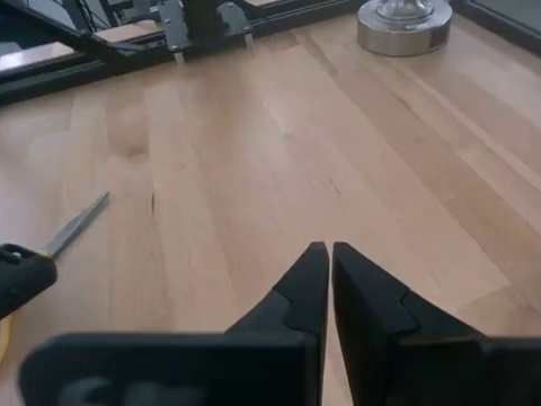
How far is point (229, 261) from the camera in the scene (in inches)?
11.67

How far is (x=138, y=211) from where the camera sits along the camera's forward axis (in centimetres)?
35.1

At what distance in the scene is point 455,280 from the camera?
0.828 feet

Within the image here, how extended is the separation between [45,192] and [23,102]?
0.725 feet

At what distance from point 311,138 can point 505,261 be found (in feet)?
0.698

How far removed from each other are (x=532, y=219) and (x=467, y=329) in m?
0.279

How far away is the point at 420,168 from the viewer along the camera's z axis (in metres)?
0.331

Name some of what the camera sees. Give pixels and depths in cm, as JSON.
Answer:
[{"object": "scissor blades", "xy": [78, 226], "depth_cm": 35.1}]

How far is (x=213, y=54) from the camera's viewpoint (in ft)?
1.790

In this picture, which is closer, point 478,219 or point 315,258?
point 315,258

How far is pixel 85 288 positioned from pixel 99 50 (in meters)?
0.363

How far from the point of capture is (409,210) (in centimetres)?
30.1

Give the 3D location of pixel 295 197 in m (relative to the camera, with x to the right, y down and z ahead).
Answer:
(0.023, -0.005, 0.331)

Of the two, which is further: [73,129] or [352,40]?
[352,40]

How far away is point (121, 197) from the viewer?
367 mm

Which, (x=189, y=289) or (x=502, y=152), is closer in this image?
(x=189, y=289)

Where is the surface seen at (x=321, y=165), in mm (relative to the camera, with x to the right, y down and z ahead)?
(50, -37, 354)

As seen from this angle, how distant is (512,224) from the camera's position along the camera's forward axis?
0.274 metres
